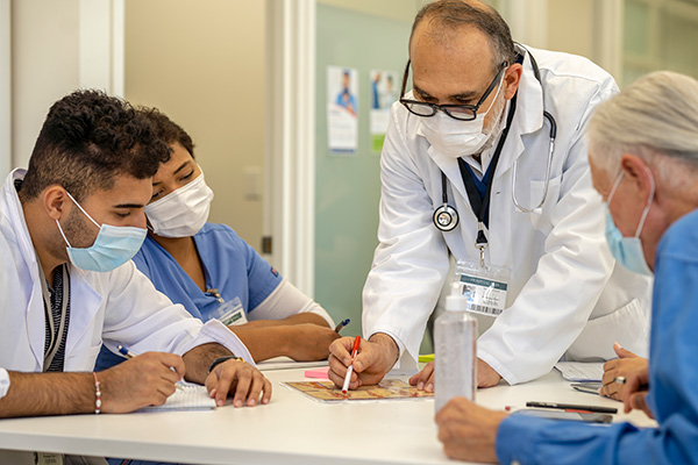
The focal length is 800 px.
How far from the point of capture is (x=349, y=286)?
3674mm

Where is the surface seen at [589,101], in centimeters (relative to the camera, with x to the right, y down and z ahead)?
(59, -32, 196)

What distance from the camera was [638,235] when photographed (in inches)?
45.0

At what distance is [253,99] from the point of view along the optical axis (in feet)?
14.8

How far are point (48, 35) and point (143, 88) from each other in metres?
1.91

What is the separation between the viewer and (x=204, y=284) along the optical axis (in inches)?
98.0

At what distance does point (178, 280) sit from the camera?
2.38m

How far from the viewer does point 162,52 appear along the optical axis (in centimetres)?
432

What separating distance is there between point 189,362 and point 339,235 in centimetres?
181

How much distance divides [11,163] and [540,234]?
157cm

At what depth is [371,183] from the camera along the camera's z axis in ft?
12.2

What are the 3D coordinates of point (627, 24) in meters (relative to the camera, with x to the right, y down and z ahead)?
(1.58, -1.18, 4.52)

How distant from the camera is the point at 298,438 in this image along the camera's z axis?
1.26m

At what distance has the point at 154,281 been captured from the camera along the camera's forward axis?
2.31 m

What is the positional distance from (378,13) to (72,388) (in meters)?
2.57

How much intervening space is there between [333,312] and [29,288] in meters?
2.03

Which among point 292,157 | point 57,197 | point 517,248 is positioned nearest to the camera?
point 57,197

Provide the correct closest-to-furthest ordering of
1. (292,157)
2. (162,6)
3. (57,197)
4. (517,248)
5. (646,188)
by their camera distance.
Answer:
(646,188) → (57,197) → (517,248) → (292,157) → (162,6)

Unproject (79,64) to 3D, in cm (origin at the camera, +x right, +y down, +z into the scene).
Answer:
(-80, -50, 236)

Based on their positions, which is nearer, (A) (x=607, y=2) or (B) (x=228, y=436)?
(B) (x=228, y=436)

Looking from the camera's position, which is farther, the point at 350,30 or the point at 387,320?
the point at 350,30

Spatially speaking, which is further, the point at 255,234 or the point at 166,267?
the point at 255,234

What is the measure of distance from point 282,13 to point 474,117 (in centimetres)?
173
